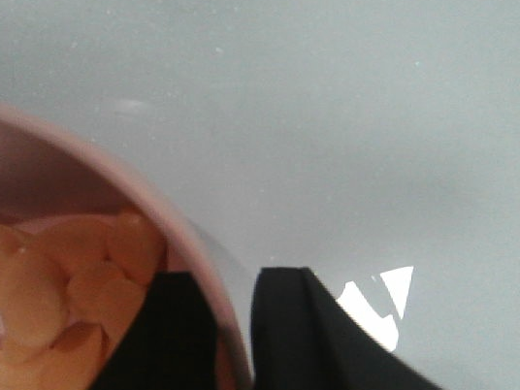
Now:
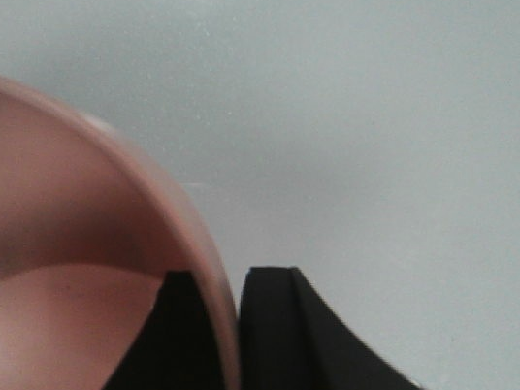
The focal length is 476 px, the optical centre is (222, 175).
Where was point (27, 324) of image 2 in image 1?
out of view
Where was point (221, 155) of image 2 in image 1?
[147, 27]
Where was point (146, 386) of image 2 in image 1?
on the gripper
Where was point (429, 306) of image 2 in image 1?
[512, 257]
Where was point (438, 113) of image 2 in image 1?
out of view
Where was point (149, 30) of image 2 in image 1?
out of view
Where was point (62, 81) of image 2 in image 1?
out of view
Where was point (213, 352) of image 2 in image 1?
on the gripper
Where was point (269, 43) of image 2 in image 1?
out of view
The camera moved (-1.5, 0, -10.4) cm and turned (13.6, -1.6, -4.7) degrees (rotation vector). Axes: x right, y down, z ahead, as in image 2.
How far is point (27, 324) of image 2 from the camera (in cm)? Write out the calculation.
Match in image 1: out of view, so can't triangulate
Estimated depth ~ 15.3 cm
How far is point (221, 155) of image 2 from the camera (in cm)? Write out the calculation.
Match in image 1: (147, 27)
Lens distortion: small
With the camera's turn undone = (147, 27) rotated by (-13.6, 1.6, 4.7) degrees = (171, 140)
Disparity in x = 171 - 221 = -50 px
Pixels from centre = 171 - 222 = -51 px
Depth = (focal length * move right - pixels from centre * move ahead) / disparity = (476 * (-1.5) - (-51) * (-10.4)) / (-50) = (-714 - 530.4) / (-50) = -1244.4 / (-50) = 24.9 cm
